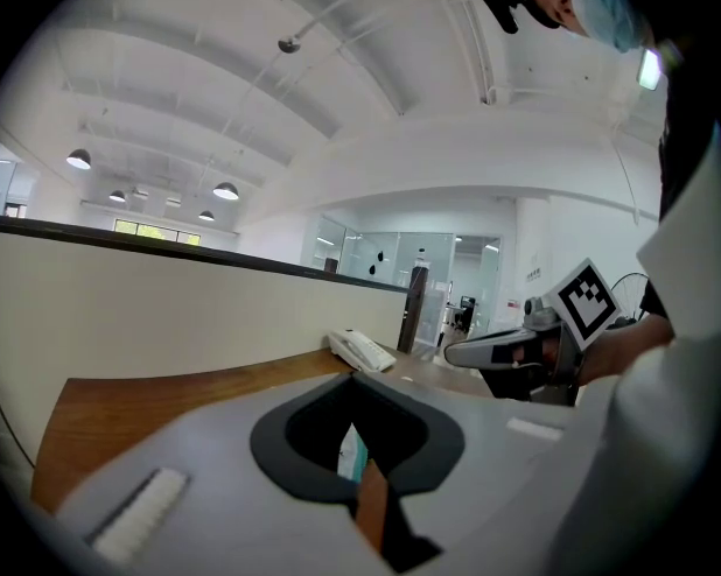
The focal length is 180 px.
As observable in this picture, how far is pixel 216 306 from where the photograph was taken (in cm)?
31.7

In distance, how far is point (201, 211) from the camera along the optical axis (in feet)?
11.620

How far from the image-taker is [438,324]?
344.1 cm

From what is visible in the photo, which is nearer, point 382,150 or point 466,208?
point 382,150

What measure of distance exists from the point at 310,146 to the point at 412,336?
160.22 inches

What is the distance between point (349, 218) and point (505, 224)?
357.4cm

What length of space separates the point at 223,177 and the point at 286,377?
518.0cm

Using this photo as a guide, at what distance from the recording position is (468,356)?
166mm

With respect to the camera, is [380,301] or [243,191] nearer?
[380,301]

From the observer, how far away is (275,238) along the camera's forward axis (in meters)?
3.670

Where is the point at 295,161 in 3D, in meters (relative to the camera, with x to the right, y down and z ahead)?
(-1.481, -2.966, 3.425)

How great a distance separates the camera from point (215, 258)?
1.000 feet

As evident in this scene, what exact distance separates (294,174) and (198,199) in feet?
9.652

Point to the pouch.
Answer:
(348, 454)

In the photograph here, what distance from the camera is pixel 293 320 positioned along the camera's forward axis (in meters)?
0.498

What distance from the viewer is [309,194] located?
9.885 feet

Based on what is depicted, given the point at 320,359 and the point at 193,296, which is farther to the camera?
the point at 320,359

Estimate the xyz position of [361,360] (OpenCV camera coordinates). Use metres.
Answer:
(0.003, 0.220, 0.507)
